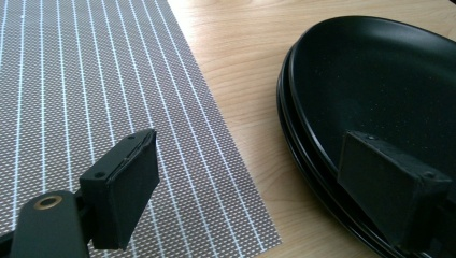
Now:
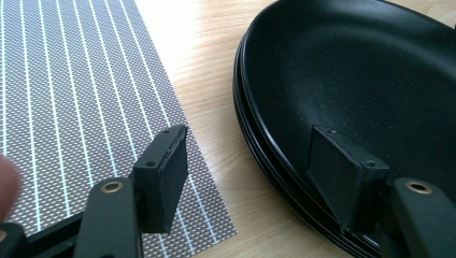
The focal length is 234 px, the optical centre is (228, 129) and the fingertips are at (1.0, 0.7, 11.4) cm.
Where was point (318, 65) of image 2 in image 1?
[354, 85]
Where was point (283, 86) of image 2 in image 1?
[324, 104]
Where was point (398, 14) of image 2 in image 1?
[427, 39]
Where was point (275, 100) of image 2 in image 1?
[319, 118]
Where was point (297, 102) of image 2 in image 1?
[338, 120]
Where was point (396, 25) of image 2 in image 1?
[425, 49]
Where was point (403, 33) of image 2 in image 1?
[431, 57]
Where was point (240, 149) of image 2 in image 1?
[281, 162]
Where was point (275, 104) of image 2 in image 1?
[320, 122]
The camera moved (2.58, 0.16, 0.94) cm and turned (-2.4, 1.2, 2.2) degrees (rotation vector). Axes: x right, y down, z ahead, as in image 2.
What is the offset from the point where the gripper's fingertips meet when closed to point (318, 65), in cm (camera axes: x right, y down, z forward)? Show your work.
Match in image 1: (354, 85)
Lens distortion: small
With the camera's turn undone = (354, 85) rotated by (2.4, -1.2, -2.2) degrees = (347, 71)
Shift in x = 347 - 318 = 29 px
Pixels from centre = 347 - 228 = 119 px
Depth = (focal length * move right - pixels from centre * move ahead) / shift = (234 * 2.58 - 119 * 0.94) / 29 = (603.72 - 111.86) / 29 = 491.86 / 29 = 17.0 cm
Right of the camera = (x - centre x) * depth / focal length = (318 - 228) * 17.0 / 234 = 6.5 cm
Down from the camera = (y - centre y) * depth / focal length = (65 - 129) * 17.0 / 234 = -4.6 cm
Offset = (right, down, depth) - fingertips = (6.5, -4.6, 17.0) - (1.0, 0.7, 11.4) = (5.5, -5.3, 5.6) cm
If I closed now, would that point be between the fingertips? no
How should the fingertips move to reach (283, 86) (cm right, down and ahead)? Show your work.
Match in image 1: (324, 104)
Lens distortion: small
With the camera's turn undone = (324, 104) rotated by (2.4, -1.2, -2.2) degrees = (318, 91)
Shift in x = 318 - 283 = 35 px
Pixels from centre = 318 - 228 = 90 px
Depth = (focal length * move right - pixels from centre * move ahead) / shift = (234 * 2.58 - 90 * 0.94) / 35 = (603.72 - 84.6) / 35 = 519.12 / 35 = 14.8 cm
Right of the camera = (x - centre x) * depth / focal length = (283 - 228) * 14.8 / 234 = 3.5 cm
Down from the camera = (y - centre y) * depth / focal length = (86 - 129) * 14.8 / 234 = -2.7 cm
Offset = (right, down, depth) - fingertips = (3.5, -2.7, 14.8) - (1.0, 0.7, 11.4) = (2.5, -3.4, 3.4) cm
If I closed now, would that point be between the fingertips? no
